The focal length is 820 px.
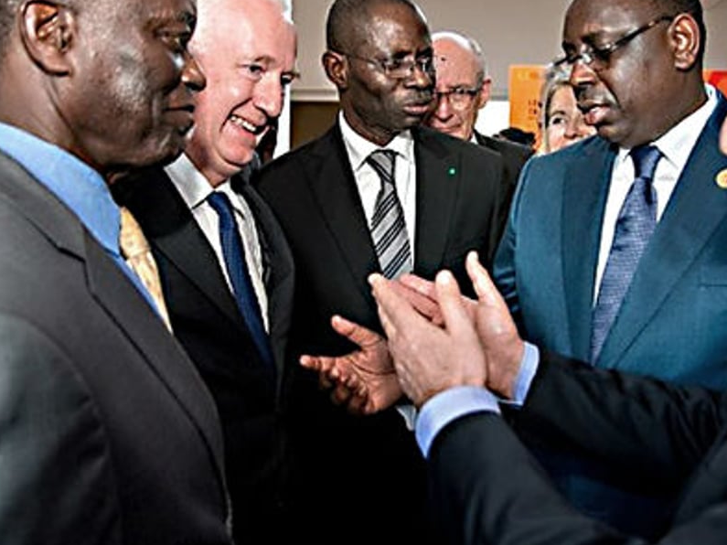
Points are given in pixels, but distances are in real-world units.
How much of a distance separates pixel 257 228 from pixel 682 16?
1.13 metres

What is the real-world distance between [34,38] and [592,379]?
105 centimetres

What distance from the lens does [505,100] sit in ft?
31.5

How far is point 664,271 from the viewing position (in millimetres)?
1579

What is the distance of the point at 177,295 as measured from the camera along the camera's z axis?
163 centimetres

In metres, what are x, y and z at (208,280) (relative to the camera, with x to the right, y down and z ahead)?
(-0.31, 0.01, 1.66)

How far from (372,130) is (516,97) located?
361 cm

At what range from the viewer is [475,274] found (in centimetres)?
140

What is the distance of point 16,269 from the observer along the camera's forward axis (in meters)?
0.87

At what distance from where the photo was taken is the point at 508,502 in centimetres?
97

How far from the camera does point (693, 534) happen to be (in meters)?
0.86

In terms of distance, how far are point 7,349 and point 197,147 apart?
112 cm

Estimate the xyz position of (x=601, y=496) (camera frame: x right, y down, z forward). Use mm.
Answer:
(480, 453, 1632)

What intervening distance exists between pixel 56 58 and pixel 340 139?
1.48 meters

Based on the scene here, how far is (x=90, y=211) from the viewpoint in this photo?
1.09 metres

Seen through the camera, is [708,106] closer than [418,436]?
No

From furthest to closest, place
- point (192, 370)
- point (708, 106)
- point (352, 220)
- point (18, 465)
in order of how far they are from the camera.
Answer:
point (352, 220), point (708, 106), point (192, 370), point (18, 465)

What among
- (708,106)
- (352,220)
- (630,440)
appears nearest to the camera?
(630,440)

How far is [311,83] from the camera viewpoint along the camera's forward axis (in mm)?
10027

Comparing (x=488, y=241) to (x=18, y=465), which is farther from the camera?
(x=488, y=241)

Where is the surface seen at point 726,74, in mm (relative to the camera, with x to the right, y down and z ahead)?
(2672, -1458, 5805)

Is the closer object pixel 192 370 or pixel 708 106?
pixel 192 370

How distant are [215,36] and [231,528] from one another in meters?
1.09
